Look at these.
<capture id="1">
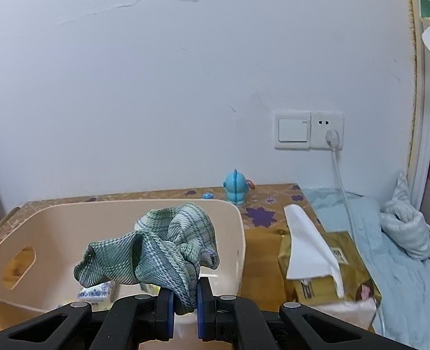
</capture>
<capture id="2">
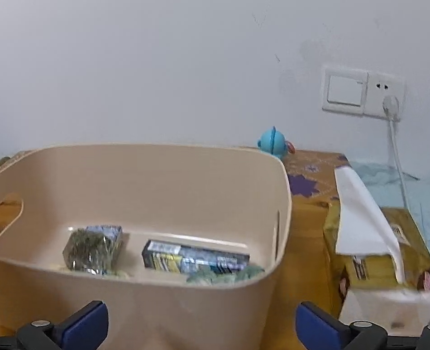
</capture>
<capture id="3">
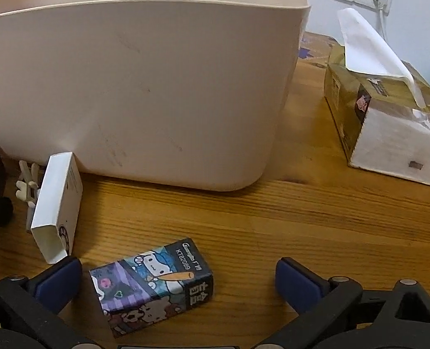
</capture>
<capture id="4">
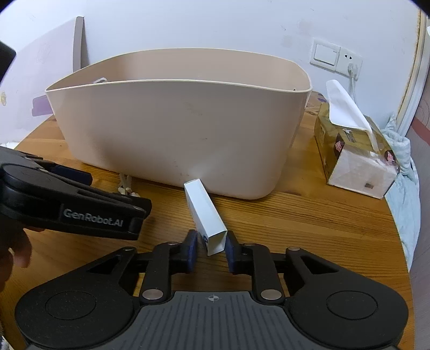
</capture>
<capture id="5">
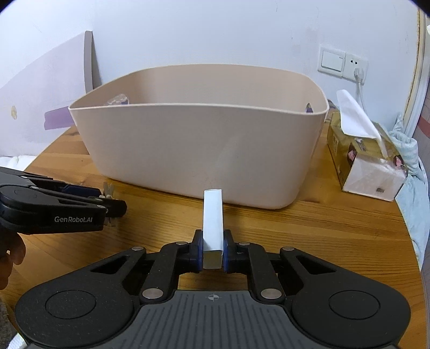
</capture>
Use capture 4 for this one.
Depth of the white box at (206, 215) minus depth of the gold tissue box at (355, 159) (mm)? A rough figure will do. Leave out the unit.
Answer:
-51
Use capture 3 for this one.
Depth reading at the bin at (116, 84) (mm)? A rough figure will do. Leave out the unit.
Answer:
137
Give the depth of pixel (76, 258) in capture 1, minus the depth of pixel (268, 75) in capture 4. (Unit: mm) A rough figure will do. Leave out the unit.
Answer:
152
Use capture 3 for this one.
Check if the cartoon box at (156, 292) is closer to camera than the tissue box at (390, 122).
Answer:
yes
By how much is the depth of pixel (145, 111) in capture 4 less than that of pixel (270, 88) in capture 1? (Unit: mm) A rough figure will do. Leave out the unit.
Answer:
490
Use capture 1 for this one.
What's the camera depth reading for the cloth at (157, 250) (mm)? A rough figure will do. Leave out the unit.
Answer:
124
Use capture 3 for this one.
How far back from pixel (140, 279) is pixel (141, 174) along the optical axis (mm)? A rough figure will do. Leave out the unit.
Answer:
59
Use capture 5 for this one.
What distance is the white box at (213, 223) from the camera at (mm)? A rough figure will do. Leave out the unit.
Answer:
132
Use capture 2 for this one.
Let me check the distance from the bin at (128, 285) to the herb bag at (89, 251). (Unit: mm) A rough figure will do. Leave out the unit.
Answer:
156
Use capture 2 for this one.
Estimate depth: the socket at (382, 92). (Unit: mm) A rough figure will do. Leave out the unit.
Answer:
595
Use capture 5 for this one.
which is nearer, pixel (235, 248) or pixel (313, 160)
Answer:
pixel (235, 248)
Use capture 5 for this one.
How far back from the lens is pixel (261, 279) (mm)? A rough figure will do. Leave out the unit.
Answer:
65
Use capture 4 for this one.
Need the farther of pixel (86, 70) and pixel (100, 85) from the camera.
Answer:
pixel (86, 70)
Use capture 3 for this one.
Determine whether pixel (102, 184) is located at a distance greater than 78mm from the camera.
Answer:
yes
